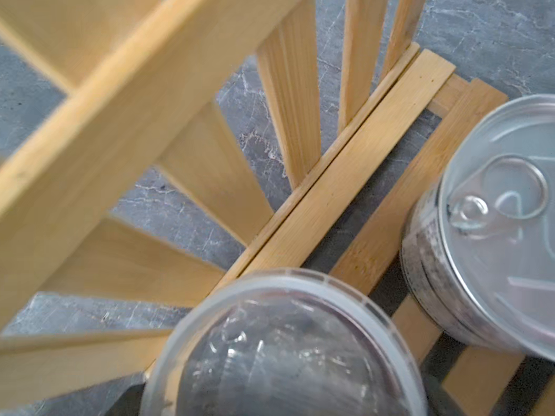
* **nearer the camera, the point at [377, 287] or the point at [18, 95]:** the point at [377, 287]
* **the point at [523, 394] camera range:** 14.9cm
* **the point at [547, 265] z-depth:** 10.3cm
* **the point at [18, 95] distance from the point at [523, 394]:** 33.9cm
* **spatial distance the point at [521, 82] to the point at [527, 28]:** 3.6cm
* **the point at [460, 99] z-depth:** 18.4cm
* **the point at [527, 28] distance to camera:** 21.1cm
